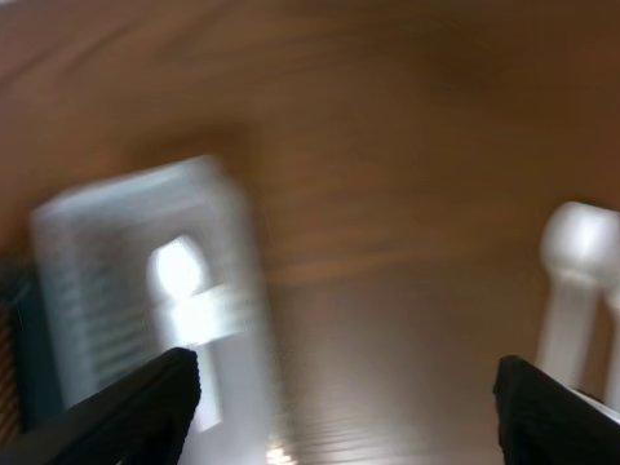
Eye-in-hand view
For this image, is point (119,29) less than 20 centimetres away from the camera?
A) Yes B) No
B
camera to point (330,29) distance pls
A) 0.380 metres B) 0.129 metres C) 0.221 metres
A
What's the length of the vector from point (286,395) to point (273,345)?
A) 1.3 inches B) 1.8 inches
B
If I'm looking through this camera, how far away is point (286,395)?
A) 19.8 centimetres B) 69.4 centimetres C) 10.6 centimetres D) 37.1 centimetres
D
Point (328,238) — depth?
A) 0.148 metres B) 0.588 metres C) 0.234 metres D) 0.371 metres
D
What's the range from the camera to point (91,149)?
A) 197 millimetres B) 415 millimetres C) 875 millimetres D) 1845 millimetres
B
